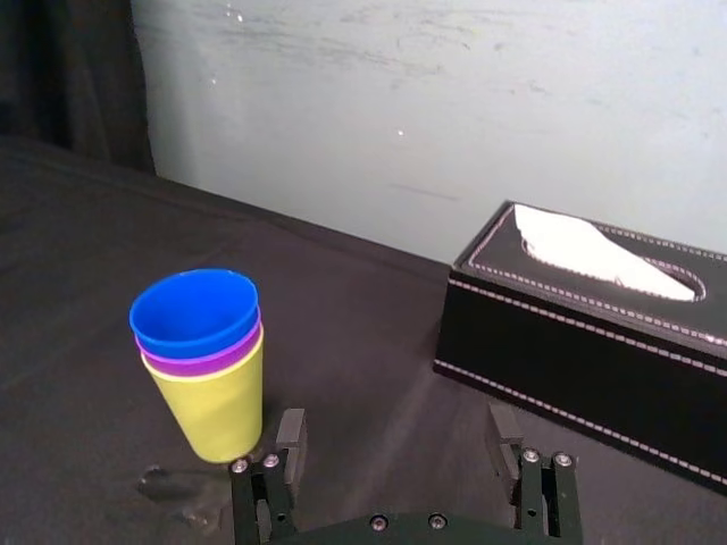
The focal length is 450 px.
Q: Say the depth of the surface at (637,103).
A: Roughly 52.7 cm.
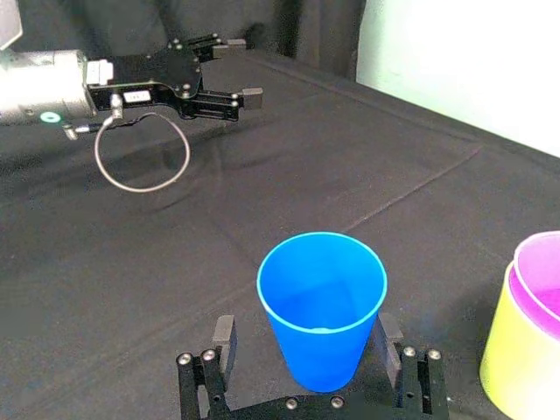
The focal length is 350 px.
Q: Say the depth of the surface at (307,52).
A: Roughly 83.5 cm.
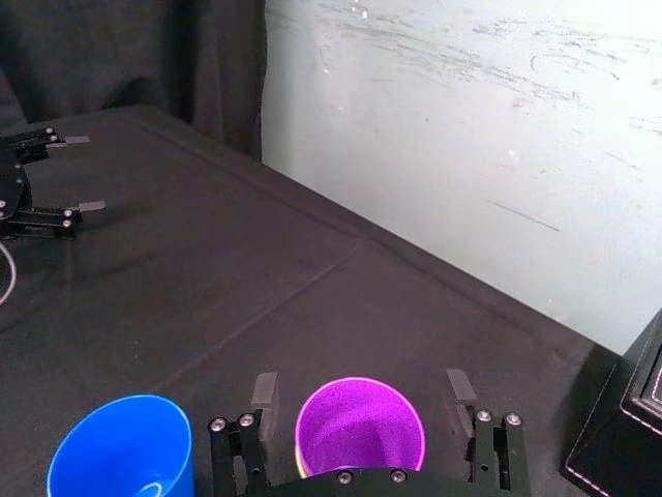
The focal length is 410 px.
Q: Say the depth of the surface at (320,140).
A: Roughly 89.3 cm.
